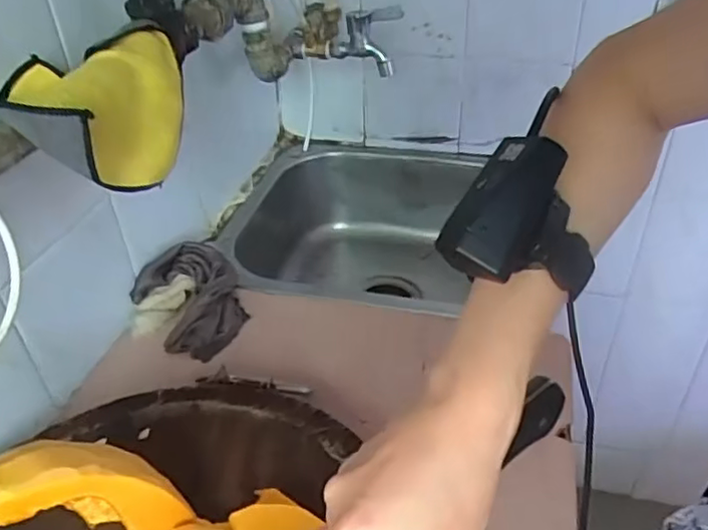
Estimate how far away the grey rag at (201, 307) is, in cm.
64.2
